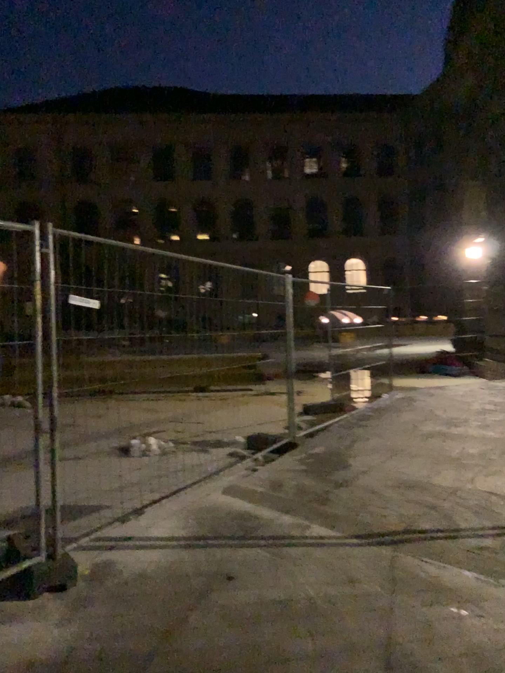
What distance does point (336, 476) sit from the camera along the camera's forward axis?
4.88 metres

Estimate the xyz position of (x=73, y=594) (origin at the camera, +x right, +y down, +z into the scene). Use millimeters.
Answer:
(-928, 1385, 2928)

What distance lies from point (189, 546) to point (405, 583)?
133 cm

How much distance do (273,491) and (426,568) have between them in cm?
160

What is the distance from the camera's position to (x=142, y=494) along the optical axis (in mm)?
3805

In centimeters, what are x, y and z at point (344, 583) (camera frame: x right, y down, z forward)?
(50, 138, 303)

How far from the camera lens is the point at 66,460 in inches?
125

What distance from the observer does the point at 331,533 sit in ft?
12.3

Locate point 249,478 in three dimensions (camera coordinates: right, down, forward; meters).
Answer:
(-0.01, 1.29, 4.83)

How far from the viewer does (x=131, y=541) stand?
3590mm

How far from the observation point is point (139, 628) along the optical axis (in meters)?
2.62

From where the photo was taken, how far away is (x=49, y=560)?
299cm

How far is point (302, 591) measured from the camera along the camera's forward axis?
9.69 ft

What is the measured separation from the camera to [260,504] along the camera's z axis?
14.1 feet
